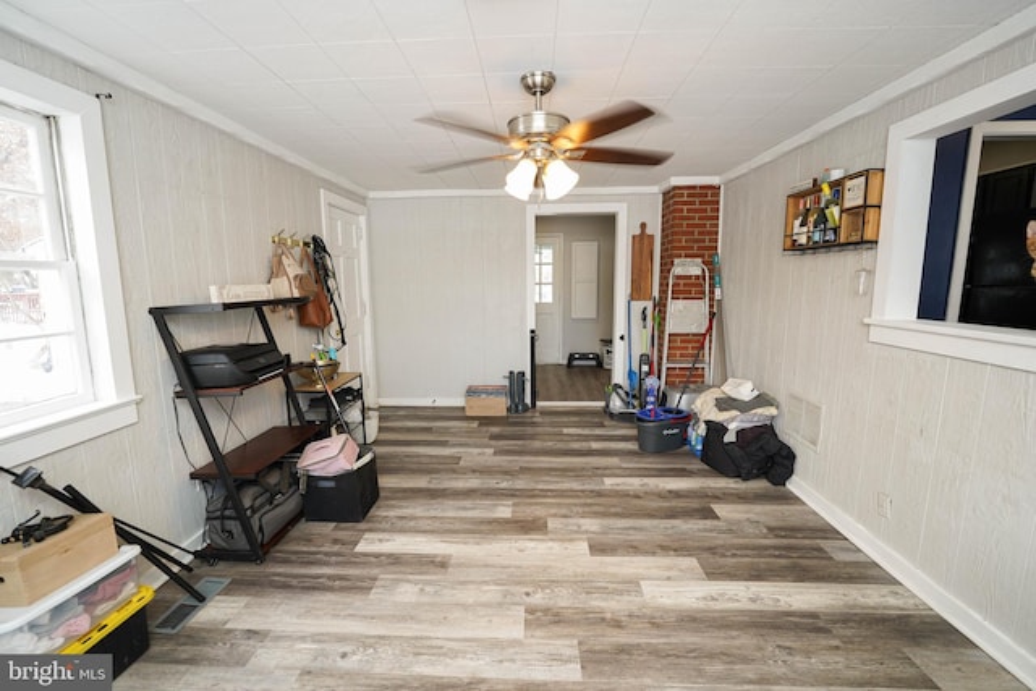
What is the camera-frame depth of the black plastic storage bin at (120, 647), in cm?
159.1
